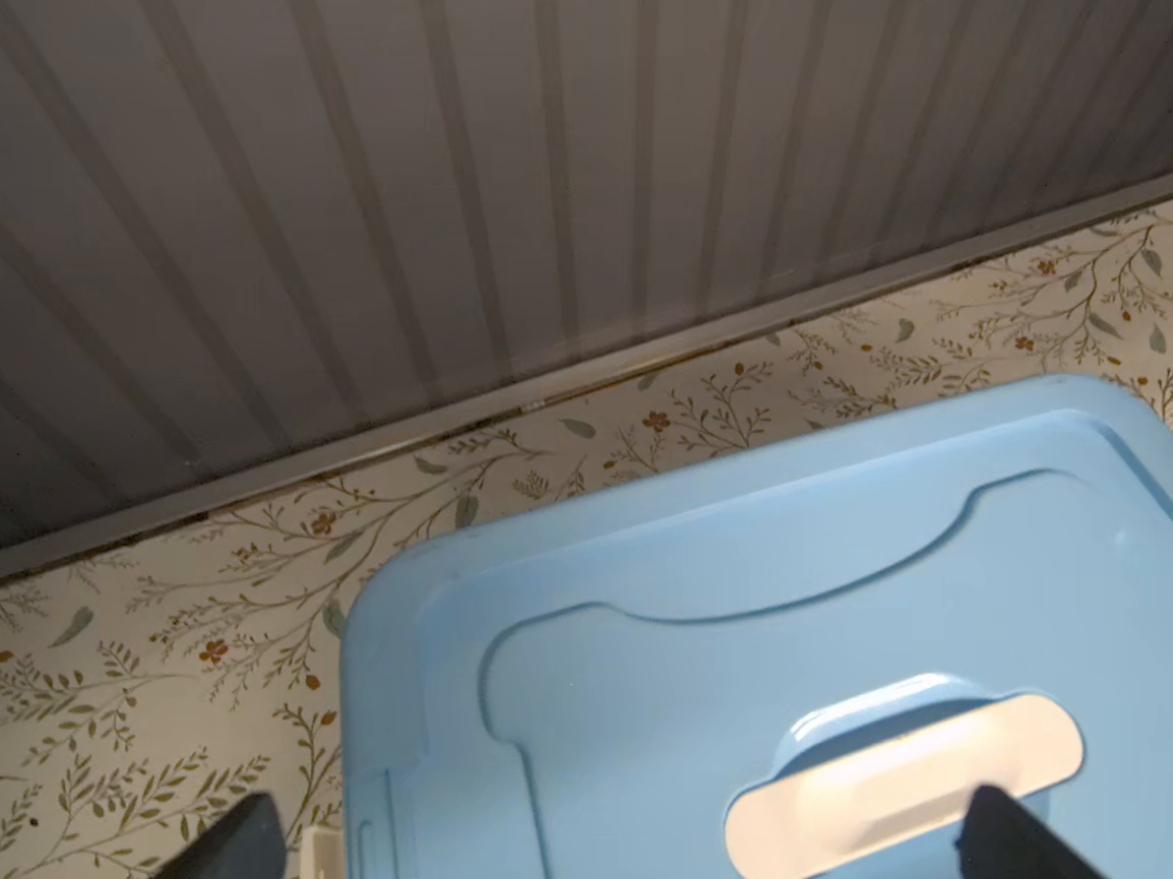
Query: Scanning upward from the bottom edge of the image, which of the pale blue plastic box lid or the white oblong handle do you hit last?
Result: The pale blue plastic box lid.
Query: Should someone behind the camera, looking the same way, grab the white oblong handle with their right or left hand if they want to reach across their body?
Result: Left.
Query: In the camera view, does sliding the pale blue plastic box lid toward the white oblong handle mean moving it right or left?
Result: Right.
